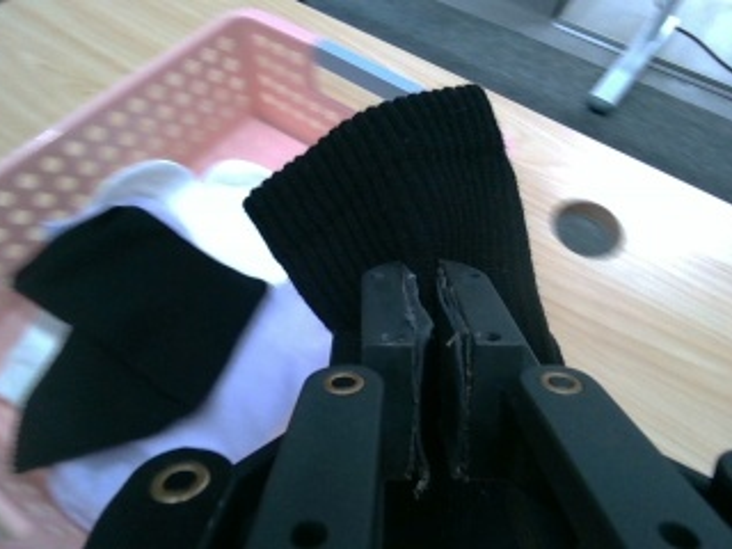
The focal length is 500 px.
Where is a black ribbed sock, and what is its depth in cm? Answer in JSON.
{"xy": [399, 193], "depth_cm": 10.2}
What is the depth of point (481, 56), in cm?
137.0
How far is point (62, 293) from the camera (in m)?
0.278
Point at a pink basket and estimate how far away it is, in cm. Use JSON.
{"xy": [227, 99], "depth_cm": 35.6}
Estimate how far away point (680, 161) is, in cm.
119.9
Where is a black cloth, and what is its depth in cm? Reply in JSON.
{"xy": [156, 305], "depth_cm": 27.9}
